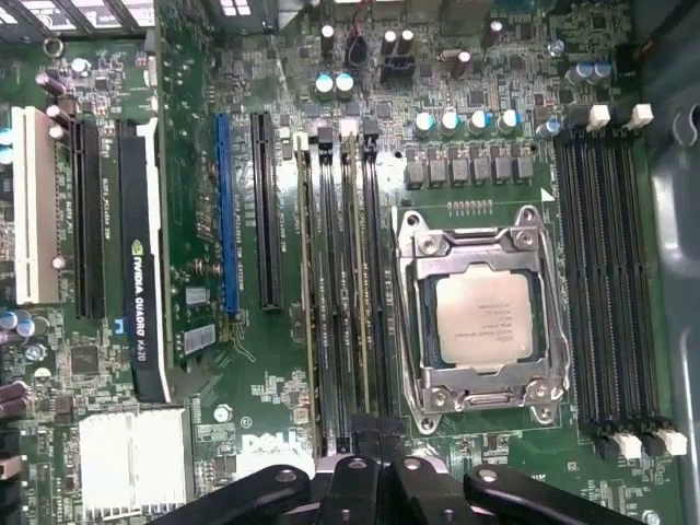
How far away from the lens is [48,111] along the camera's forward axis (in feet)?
0.621

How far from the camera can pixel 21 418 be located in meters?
0.193

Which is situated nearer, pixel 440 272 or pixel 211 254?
pixel 211 254

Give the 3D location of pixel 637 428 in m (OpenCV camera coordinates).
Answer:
(0.131, 0.072, 0.194)

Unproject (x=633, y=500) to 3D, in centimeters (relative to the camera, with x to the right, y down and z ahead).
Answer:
(13.4, 10.9, 20.1)

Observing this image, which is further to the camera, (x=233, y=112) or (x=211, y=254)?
(x=233, y=112)

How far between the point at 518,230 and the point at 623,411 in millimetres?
98

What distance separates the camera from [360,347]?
0.198 m

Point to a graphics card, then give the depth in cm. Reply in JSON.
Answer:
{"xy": [136, 273], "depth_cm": 13.1}

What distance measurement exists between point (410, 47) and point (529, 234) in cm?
10.4

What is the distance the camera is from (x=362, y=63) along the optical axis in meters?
0.206

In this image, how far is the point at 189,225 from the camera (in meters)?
0.150

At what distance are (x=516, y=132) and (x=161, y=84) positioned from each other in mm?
159

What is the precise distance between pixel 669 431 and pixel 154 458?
0.226 metres

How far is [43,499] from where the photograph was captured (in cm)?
19.1

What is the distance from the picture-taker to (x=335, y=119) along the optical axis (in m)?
0.205

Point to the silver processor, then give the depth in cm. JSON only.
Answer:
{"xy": [481, 317], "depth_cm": 19.6}

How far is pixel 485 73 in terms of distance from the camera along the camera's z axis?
0.688ft

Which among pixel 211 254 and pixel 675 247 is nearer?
pixel 211 254
